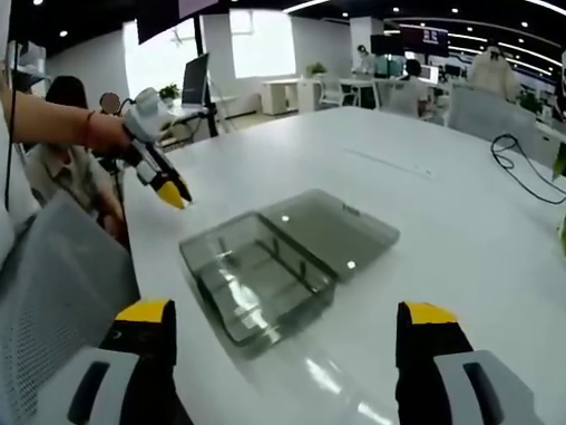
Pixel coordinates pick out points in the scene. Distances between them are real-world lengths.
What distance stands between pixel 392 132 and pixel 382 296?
709mm

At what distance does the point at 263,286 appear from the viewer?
269 mm

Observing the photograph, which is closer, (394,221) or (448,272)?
(448,272)

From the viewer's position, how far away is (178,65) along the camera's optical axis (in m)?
3.736

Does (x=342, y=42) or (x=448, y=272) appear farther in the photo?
(x=342, y=42)

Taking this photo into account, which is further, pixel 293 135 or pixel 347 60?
pixel 347 60

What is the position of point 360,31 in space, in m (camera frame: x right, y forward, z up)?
(1.892, 4.300, 4.395)

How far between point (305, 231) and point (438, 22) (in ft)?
21.408

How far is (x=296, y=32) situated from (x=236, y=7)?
1.675 meters

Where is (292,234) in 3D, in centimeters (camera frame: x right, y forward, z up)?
(1.2, 30.1, -2.9)

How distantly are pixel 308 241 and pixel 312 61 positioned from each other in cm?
625.0

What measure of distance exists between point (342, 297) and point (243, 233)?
15.7 cm

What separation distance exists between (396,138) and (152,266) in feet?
2.473

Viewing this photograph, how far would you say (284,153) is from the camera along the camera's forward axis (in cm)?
63.2

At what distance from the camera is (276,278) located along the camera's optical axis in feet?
0.910

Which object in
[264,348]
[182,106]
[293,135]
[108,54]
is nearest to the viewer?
[264,348]

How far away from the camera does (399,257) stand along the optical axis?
0.926 feet

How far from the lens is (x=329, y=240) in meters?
0.291

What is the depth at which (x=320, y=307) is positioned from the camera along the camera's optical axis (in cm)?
22.6

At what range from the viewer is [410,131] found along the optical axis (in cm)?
76.5

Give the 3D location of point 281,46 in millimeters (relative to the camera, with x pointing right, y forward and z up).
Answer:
(-58, 4612, 3936)

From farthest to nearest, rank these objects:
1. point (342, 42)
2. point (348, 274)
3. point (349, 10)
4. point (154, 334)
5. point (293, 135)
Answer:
1. point (342, 42)
2. point (349, 10)
3. point (293, 135)
4. point (348, 274)
5. point (154, 334)

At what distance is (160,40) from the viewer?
130.39 inches
